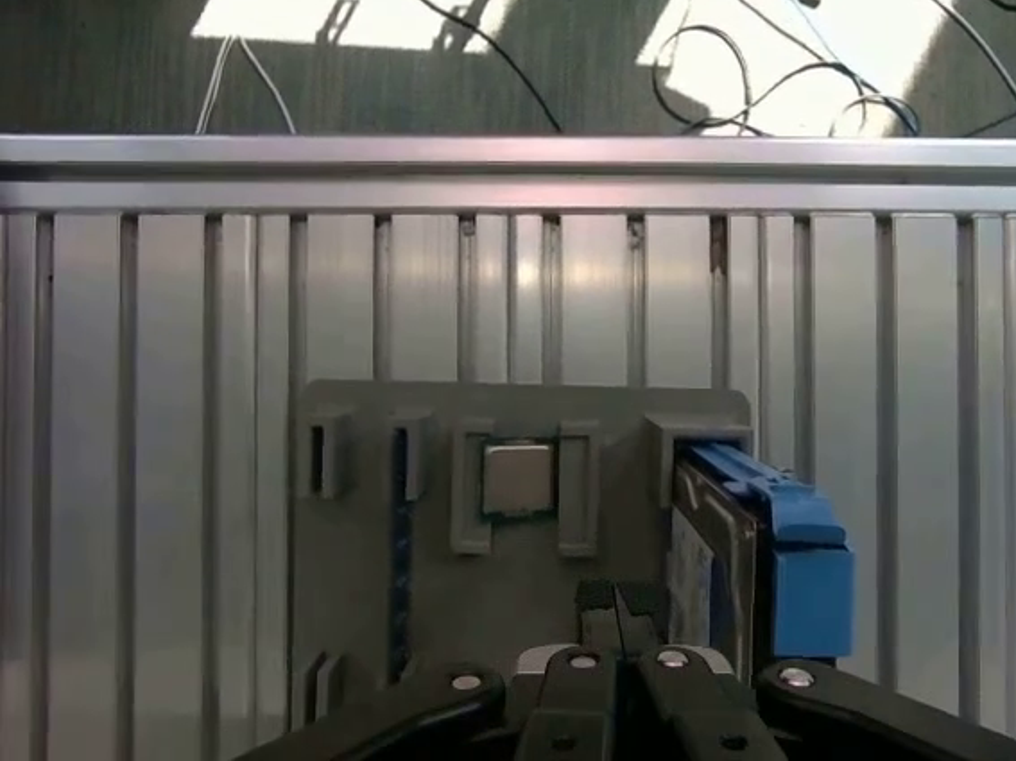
Considering only the small square silver chip at <520, 477> and the disk, is the disk in the background or the foreground? The foreground.
If I drag the disk straight toward the small square silver chip at <520, 477>, which way does it move in the image, right or left? Left.
Would the lens need a longer focus distance for the disk than for the small square silver chip at <520, 477>? No.
From the camera's view, the disk is on which side of the small square silver chip at <520, 477>: left or right? Right.
